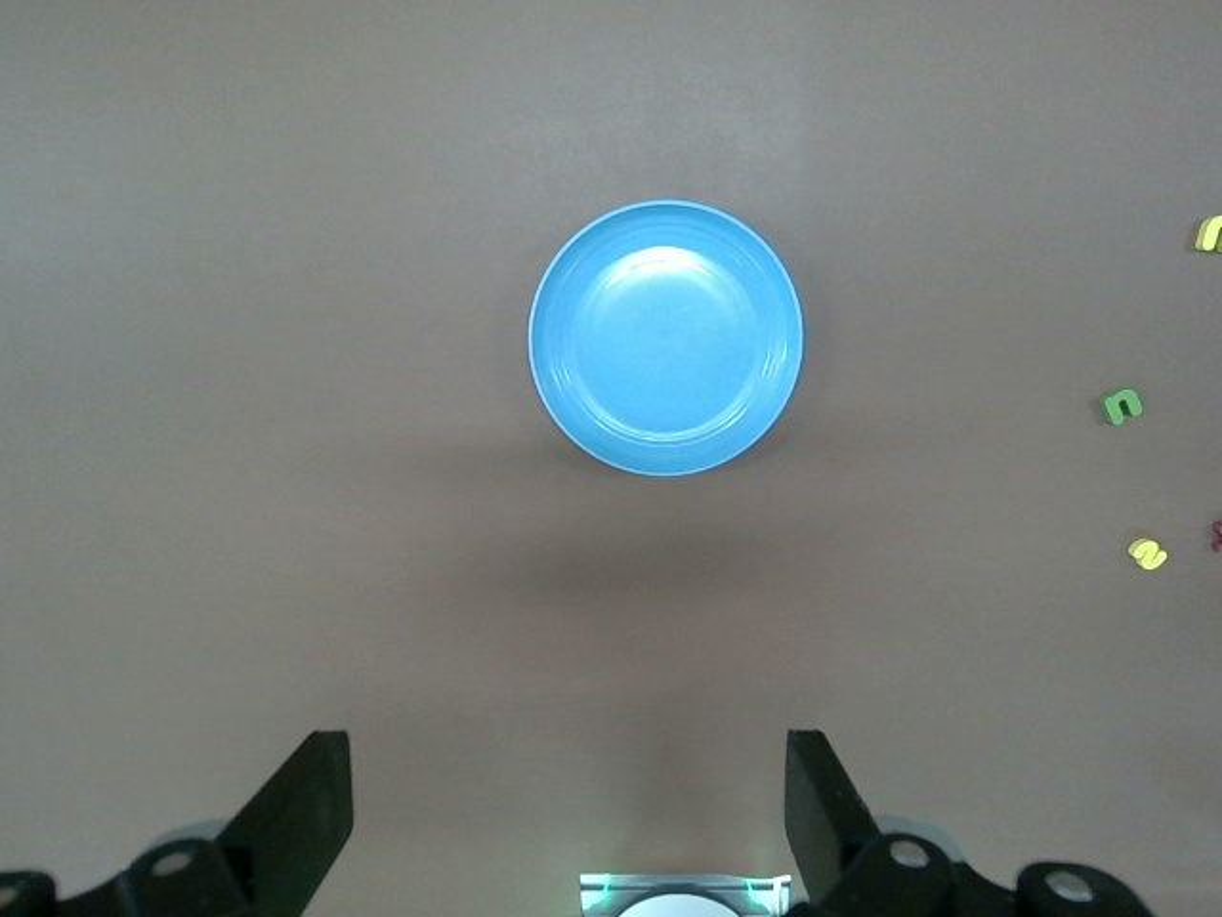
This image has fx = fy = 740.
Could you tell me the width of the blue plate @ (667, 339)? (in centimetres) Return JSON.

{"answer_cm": 19.9}

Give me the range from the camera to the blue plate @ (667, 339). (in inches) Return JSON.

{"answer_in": 21.6}

